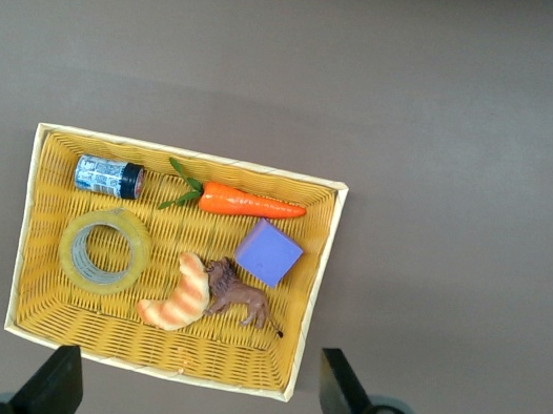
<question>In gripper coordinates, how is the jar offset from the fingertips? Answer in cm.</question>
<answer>Left by 14.3 centimetres; up by 6.0 centimetres; forward by 36.1 centimetres.</answer>
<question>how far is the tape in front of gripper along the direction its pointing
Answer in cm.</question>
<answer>41.2 centimetres.</answer>
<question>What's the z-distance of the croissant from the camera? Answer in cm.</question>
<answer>54.9 centimetres.</answer>
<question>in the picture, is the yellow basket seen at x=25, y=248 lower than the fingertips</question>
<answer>No.</answer>
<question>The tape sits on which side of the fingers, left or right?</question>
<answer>Left.</answer>
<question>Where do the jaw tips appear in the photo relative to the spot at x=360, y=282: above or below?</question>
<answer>Below.</answer>
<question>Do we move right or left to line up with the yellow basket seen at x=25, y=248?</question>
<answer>Left.</answer>
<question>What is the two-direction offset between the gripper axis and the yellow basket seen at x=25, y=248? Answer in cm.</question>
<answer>Left by 25.2 centimetres; down by 3.2 centimetres.</answer>
